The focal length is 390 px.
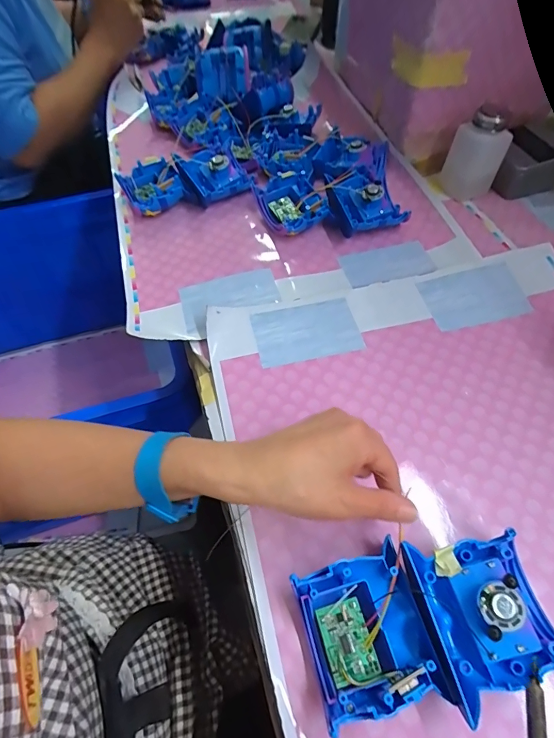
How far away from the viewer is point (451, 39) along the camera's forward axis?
0.44 meters

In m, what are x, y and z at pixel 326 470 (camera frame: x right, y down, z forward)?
(0.031, 0.062, 0.241)

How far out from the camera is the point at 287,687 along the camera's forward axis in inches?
10.06

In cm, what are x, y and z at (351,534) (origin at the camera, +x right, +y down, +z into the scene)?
(5.7, 12.8, 30.3)

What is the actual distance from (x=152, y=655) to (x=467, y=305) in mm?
476

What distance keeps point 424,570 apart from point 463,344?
23.0 centimetres

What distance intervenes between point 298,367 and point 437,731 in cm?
28.1

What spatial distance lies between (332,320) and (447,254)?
0.18 meters

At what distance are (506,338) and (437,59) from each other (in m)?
0.33

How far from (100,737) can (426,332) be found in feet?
1.44

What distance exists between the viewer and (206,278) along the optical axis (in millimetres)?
455

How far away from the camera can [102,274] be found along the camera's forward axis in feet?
2.87

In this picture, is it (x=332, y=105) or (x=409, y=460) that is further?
(x=332, y=105)

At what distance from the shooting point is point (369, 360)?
0.40 m

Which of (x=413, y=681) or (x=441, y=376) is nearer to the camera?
(x=413, y=681)

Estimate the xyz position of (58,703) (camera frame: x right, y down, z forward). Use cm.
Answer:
(-13.7, 21.0, 24.7)

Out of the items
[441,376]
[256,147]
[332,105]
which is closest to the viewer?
[441,376]

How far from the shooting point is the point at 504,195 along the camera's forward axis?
53.2 centimetres

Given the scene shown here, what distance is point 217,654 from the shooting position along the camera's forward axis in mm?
409

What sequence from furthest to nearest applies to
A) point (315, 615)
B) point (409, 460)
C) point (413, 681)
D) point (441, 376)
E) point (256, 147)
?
point (256, 147) → point (441, 376) → point (409, 460) → point (315, 615) → point (413, 681)

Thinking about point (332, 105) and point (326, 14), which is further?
point (326, 14)

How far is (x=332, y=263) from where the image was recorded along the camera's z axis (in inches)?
18.73

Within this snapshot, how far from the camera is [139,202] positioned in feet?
1.63
